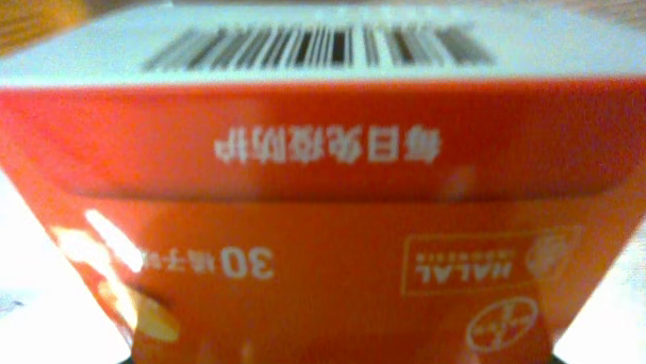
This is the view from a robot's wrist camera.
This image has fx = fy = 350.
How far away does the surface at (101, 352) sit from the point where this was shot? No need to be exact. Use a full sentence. The distance between the lens and the surface at (101, 352) is 26 cm.
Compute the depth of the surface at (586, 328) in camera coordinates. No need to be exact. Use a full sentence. The estimated depth of the surface at (586, 328) from the camera is 18 cm.
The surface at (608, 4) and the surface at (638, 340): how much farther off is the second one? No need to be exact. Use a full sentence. From the camera, the surface at (638, 340) is more distant than the surface at (608, 4) by 9 cm.
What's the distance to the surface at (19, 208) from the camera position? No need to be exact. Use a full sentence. From the look of it, the surface at (19, 208) is 18 cm from the camera.
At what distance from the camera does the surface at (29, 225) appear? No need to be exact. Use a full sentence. The distance between the lens and the surface at (29, 225) is 18 cm.
